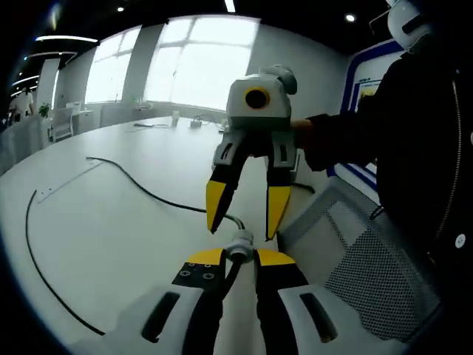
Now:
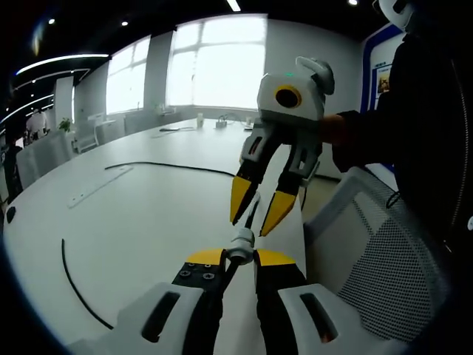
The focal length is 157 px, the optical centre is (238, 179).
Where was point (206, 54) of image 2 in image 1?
[192, 51]
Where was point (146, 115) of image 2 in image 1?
[123, 108]
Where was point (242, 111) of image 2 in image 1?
[217, 112]
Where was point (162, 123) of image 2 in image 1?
[137, 117]
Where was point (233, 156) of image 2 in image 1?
[206, 158]
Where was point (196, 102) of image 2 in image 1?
[173, 99]
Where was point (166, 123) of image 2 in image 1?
[141, 118]
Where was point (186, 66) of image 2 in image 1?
[170, 61]
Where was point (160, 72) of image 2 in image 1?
[143, 65]
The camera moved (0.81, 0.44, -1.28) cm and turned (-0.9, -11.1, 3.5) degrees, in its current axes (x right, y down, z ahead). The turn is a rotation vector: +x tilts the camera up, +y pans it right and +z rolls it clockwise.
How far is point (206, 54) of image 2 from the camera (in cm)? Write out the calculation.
Match in image 1: (192, 51)
Lens distortion: too large to triangulate
Depth ≈ 203.2 cm
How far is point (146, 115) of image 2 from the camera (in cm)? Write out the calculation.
Match in image 1: (123, 108)
Lens distortion: too large to triangulate
Depth ≈ 228.5 cm
